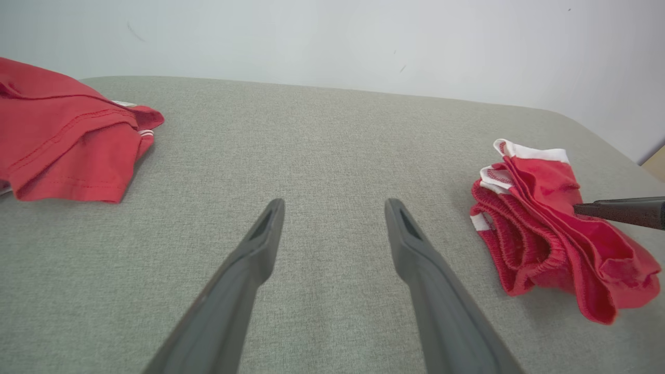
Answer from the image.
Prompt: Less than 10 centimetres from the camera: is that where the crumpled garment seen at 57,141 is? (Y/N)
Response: N

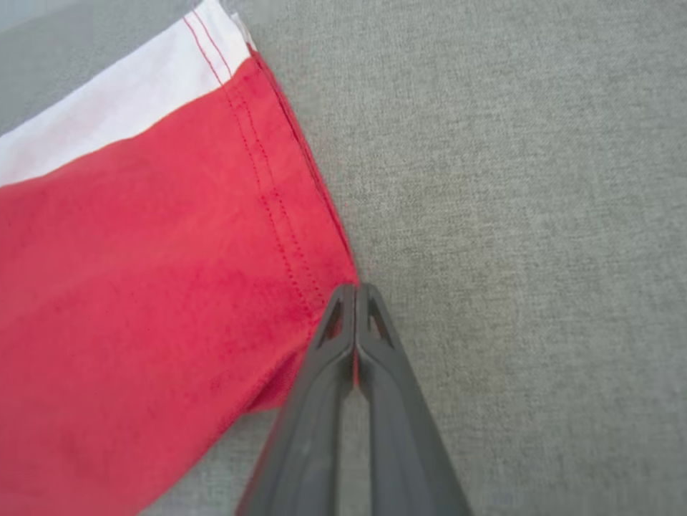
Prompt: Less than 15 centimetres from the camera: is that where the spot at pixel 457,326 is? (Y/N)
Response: Y

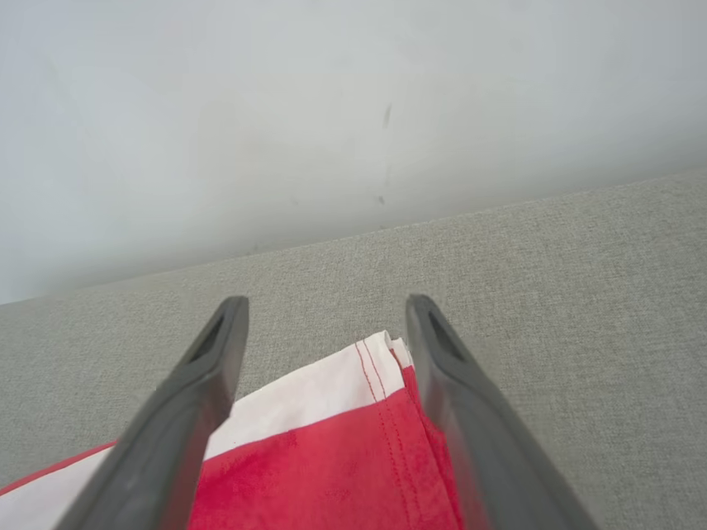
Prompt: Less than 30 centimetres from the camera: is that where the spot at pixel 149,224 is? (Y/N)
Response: N

